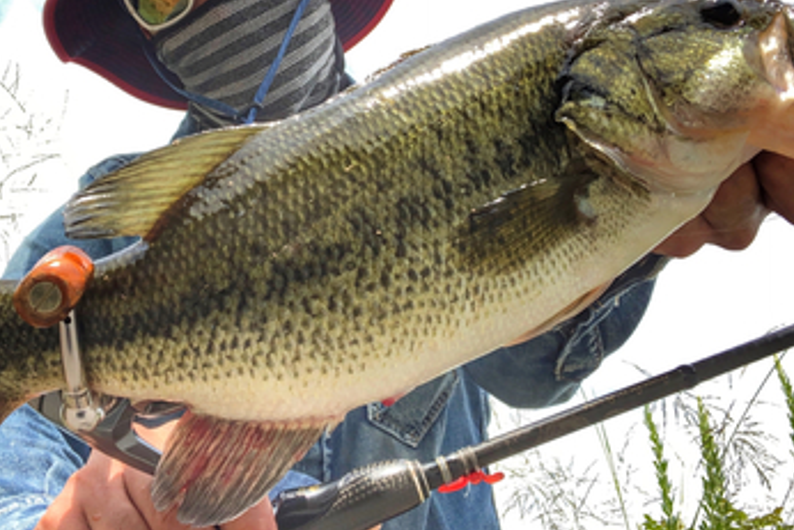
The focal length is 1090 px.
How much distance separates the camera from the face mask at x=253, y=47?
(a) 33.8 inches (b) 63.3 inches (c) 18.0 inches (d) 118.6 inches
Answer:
(a)
